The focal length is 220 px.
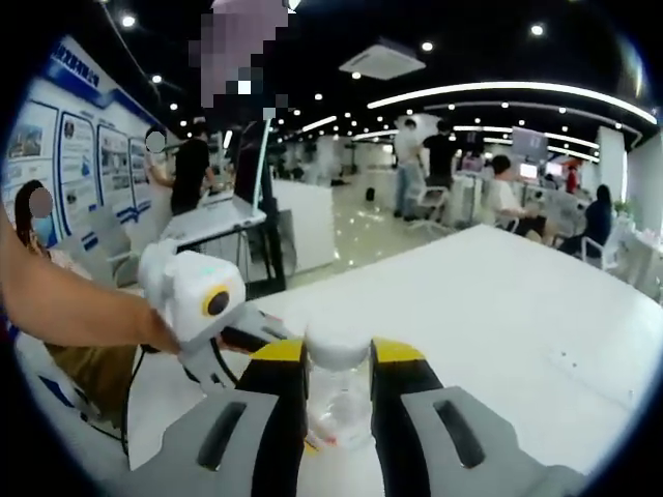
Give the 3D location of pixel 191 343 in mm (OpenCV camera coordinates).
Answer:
(-109, 75, 126)

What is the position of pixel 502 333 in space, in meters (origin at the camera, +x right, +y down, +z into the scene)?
(0.278, 0.150, 0.265)

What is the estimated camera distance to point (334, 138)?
180.97 inches

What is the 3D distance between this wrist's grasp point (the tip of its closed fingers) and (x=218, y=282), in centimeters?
9.9

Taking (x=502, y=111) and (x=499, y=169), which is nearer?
(x=499, y=169)

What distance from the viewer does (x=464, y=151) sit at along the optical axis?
268.1 centimetres

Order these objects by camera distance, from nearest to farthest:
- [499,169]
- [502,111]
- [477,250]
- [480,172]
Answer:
[477,250] < [499,169] < [480,172] < [502,111]

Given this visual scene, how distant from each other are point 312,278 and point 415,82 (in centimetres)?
406.2

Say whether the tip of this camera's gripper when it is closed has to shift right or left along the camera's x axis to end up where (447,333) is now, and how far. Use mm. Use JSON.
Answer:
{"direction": "right", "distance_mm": 164}

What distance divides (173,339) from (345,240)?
267.1 centimetres

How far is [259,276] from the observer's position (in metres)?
1.72

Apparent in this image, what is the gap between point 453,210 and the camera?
3.02 metres

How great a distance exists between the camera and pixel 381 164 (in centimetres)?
468.1

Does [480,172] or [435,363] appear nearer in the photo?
[435,363]

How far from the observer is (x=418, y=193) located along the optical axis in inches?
105.74

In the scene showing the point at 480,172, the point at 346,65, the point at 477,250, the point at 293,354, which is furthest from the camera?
the point at 480,172

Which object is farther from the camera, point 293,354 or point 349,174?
point 349,174

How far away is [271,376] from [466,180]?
3.62 m

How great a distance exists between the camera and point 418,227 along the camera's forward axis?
10.439 ft

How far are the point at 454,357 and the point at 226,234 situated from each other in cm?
46.7

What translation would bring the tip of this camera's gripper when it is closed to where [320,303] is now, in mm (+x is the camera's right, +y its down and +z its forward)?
(-40, 56, 271)

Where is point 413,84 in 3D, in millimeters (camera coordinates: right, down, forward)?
(1536, -3155, 3302)

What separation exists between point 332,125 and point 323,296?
4962 millimetres

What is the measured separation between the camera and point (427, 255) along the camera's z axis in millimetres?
571

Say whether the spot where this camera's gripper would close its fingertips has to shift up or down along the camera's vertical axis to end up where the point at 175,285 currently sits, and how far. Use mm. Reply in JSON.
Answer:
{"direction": "up", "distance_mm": 27}

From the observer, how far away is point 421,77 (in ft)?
9.64

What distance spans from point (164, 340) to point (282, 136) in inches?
200.50
